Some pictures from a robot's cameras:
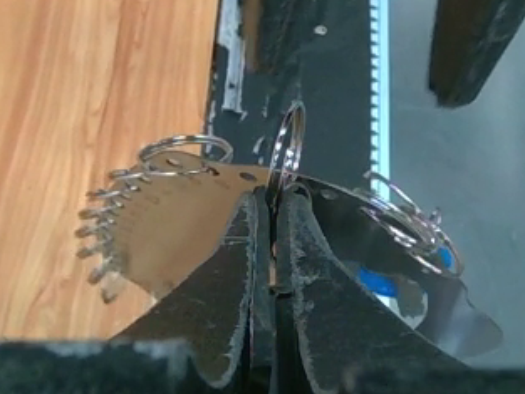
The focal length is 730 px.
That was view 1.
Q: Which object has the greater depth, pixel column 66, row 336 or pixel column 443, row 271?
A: Checking pixel column 66, row 336 against pixel column 443, row 271, the farther from the camera turns out to be pixel column 66, row 336.
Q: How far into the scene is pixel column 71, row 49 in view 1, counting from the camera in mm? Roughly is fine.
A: The photo places pixel column 71, row 49 in view 1 at a depth of 508 millimeters.
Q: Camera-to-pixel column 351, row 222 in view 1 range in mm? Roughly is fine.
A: The distance from the camera to pixel column 351, row 222 in view 1 comes out to 155 millimeters.
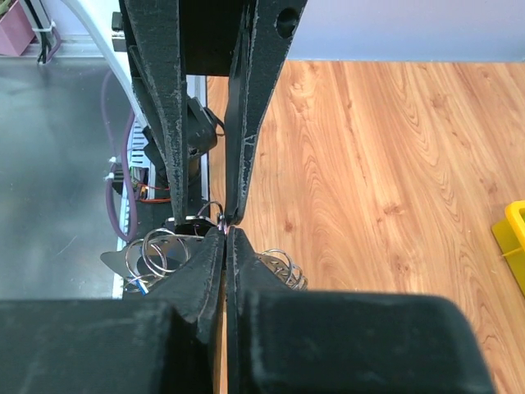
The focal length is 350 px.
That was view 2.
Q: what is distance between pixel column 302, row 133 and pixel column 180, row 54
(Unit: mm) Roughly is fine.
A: The distance separating pixel column 302, row 133 and pixel column 180, row 54 is roughly 505 millimeters.
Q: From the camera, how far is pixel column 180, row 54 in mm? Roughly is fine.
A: The distance from the camera to pixel column 180, row 54 is 120 millimeters.
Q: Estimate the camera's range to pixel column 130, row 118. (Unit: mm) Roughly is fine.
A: The distance between the lens and pixel column 130, row 118 is 567 millimeters.
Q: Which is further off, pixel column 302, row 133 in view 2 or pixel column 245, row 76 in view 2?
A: Between pixel column 302, row 133 in view 2 and pixel column 245, row 76 in view 2, the object deeper in the scene is pixel column 302, row 133 in view 2.
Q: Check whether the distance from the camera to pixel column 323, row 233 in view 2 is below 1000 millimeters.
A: Yes
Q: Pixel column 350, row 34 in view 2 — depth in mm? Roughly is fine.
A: Pixel column 350, row 34 in view 2 appears at a camera distance of 709 millimeters.
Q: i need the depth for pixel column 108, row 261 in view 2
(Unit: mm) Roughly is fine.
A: Relative to the camera, pixel column 108, row 261 in view 2 sits at a depth of 456 millimeters.
